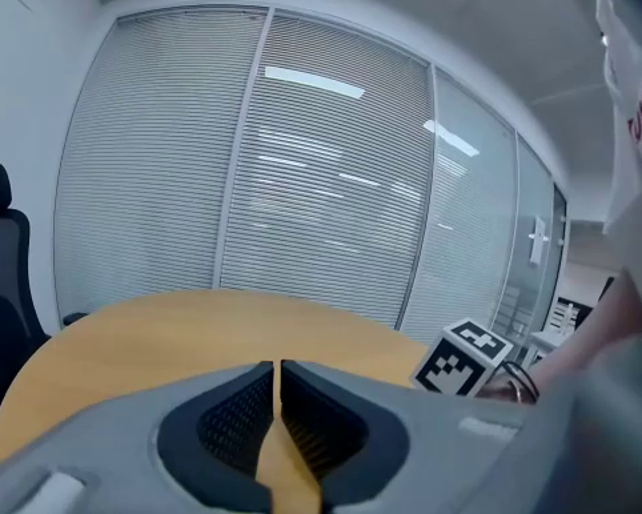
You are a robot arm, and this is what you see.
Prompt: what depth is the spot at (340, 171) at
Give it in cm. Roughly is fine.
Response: About 99 centimetres

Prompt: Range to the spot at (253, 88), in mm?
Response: About 802 millimetres

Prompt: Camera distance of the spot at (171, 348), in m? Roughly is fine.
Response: About 0.33 metres

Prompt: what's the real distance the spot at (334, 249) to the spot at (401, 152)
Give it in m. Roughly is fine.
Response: About 0.68 metres

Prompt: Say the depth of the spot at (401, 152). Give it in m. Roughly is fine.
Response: About 1.07 metres

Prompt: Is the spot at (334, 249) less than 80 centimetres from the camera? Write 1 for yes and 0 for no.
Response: 0

